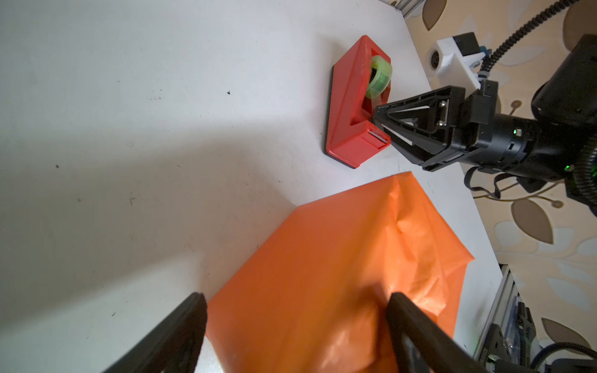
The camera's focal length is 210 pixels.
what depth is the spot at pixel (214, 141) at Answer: 20.4 cm
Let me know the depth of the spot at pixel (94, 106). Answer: 16.0 cm
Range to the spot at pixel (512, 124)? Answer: 22.5 cm
